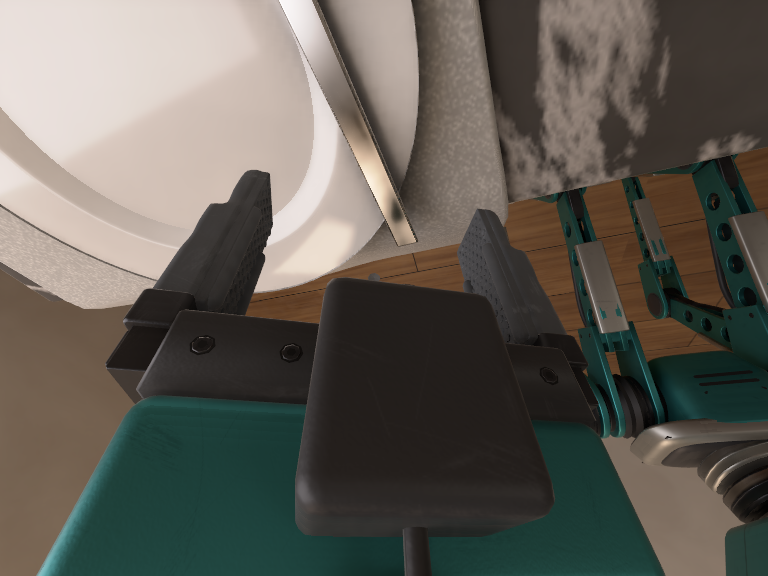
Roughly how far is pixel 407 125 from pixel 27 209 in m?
0.253

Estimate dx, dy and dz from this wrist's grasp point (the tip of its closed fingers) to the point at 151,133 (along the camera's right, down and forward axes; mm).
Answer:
(-127, -53, 27)

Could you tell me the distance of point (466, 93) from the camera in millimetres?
166

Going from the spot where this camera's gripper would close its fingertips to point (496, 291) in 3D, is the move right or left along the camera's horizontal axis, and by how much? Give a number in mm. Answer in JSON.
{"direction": "right", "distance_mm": 49}

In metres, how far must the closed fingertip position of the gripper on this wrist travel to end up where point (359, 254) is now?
0.115

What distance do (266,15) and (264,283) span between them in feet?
0.551

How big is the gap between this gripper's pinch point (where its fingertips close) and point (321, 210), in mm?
63

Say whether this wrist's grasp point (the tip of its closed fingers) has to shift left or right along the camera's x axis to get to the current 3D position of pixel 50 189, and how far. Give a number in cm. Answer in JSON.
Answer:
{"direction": "left", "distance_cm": 20.4}

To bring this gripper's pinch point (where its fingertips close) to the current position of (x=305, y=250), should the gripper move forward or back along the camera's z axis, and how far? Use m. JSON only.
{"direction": "forward", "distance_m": 0.074}

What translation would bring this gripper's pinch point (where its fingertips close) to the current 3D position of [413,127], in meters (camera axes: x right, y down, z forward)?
(0.020, -0.048, 0.011)

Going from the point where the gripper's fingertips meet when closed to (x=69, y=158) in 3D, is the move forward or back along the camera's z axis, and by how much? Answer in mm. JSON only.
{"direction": "forward", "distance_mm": 39}

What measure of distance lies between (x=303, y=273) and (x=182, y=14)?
0.153 m

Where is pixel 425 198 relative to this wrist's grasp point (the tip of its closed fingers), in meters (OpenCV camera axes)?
(0.032, -0.024, 0.054)

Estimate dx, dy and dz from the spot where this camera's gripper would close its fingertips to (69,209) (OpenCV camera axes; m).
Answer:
(-0.202, -0.017, 0.056)

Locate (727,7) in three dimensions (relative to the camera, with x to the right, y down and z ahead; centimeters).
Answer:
(15.6, -12.7, 14.5)

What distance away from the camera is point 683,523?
1.621 metres

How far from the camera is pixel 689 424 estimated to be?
385 millimetres

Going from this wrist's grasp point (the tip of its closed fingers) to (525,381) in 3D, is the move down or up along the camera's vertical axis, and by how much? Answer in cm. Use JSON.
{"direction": "down", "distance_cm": 5.7}

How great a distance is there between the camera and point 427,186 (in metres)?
0.203

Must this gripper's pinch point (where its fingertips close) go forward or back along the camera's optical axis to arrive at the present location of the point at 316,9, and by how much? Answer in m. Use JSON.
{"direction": "back", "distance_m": 0.026}
